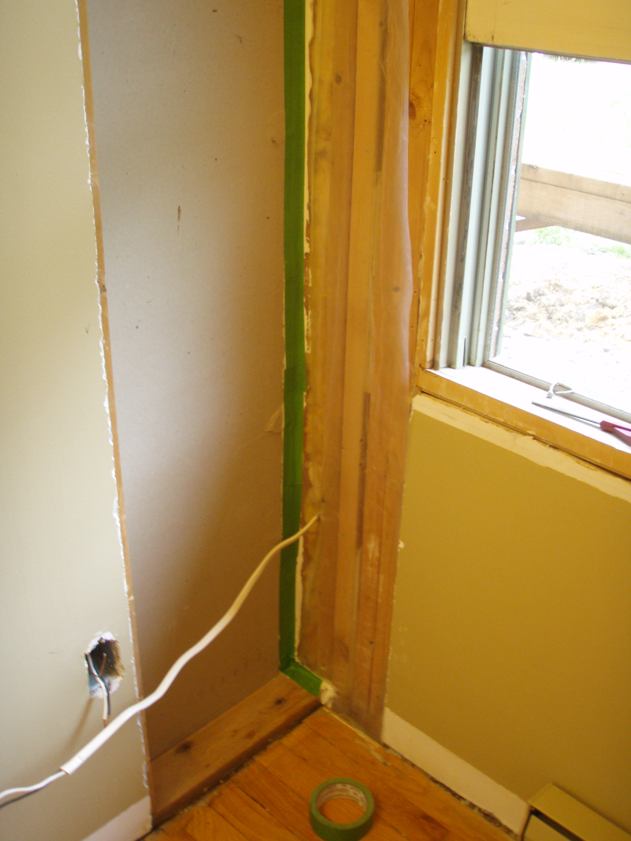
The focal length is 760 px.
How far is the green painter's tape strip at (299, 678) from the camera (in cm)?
204.9
